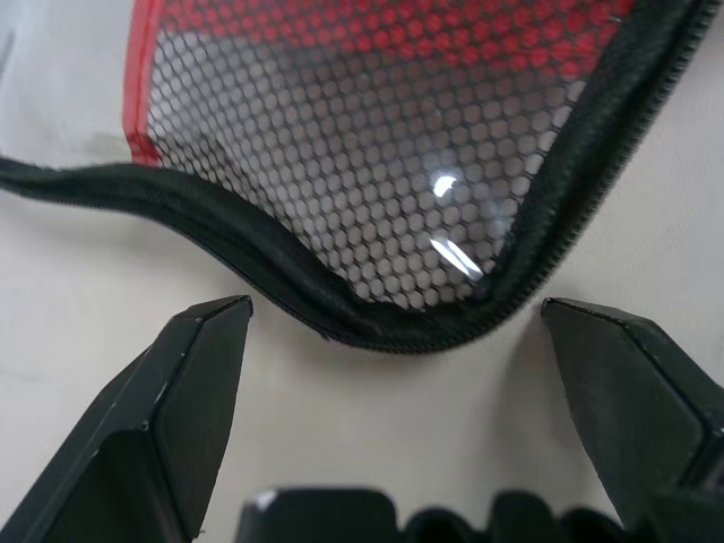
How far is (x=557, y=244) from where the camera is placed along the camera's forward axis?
0.083 meters

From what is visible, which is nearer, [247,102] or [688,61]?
[688,61]

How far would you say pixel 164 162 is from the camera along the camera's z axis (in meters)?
0.126

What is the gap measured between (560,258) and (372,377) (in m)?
0.050

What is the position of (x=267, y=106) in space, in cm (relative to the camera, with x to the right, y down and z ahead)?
(-2.3, -4.1, 11.0)

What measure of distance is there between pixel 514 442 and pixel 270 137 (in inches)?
3.59

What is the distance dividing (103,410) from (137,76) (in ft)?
0.357

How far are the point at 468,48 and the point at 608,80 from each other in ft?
0.094

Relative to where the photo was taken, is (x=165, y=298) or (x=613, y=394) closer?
(x=613, y=394)

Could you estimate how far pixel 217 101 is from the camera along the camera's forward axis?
117 mm

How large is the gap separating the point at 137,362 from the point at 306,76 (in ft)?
0.246

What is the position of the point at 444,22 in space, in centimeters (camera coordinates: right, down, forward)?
(1.7, -5.4, 9.4)

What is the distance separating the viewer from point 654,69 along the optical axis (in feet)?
0.253

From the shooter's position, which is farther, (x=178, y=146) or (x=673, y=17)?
(x=178, y=146)

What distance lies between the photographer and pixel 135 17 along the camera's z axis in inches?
5.39

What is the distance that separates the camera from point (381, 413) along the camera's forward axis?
105 millimetres

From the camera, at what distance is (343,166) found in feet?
0.339

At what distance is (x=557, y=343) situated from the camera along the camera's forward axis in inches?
3.49

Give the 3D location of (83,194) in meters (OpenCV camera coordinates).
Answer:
(-0.078, -0.022, 0.124)

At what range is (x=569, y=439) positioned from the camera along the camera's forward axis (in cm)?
9.5

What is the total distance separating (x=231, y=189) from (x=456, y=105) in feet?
0.197
